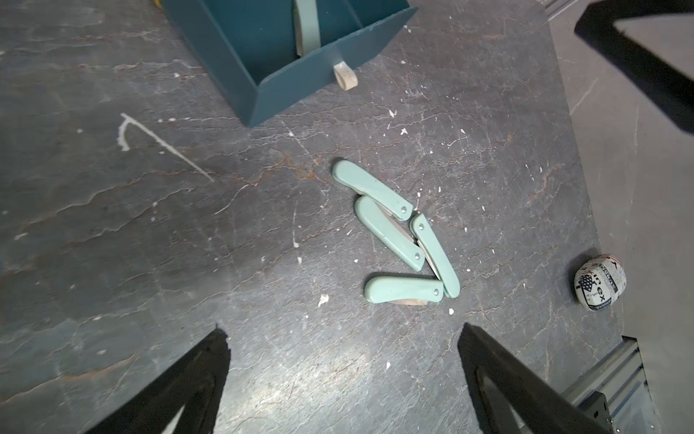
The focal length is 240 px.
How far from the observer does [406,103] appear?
0.975 feet

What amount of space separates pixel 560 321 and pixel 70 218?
0.577 meters

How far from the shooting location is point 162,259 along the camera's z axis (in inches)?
6.48

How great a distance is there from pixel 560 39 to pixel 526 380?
0.791m

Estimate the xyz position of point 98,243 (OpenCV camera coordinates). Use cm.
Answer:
(-15.5, 2.1, 15.2)

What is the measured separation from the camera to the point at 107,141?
161mm

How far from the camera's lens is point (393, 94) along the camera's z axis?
0.948 feet

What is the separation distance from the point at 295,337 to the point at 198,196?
0.127m

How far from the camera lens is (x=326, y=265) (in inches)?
8.57

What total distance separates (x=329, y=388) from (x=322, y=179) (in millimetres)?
168

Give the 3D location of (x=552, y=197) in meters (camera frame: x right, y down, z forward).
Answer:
(0.370, -0.017, 0.434)

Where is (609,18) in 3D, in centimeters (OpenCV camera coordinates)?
(13.4, -9.0, 12.3)

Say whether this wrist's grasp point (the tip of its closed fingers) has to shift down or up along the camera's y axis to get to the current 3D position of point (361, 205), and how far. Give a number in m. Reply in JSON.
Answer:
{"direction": "up", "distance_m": 0.053}

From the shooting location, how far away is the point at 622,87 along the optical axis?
496 mm

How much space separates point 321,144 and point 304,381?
0.629ft

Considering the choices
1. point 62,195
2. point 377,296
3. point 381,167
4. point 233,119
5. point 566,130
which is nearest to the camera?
point 62,195

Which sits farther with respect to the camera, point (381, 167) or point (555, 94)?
point (555, 94)

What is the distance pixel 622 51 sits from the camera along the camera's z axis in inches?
4.77

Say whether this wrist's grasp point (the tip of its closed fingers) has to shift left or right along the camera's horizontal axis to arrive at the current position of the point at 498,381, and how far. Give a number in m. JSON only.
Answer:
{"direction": "right", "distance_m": 0.047}

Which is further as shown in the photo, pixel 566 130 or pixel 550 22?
pixel 550 22

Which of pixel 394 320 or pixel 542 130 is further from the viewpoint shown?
pixel 542 130

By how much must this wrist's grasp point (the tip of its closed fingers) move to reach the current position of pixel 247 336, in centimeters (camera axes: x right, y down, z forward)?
(-7.3, 3.9, 8.5)

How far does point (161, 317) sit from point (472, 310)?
310 millimetres

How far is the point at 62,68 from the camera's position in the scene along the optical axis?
156mm

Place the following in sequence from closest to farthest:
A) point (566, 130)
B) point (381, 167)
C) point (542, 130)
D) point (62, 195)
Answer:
point (62, 195) < point (381, 167) < point (542, 130) < point (566, 130)

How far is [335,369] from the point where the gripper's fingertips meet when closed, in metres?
0.137

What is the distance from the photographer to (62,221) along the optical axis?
0.146 m
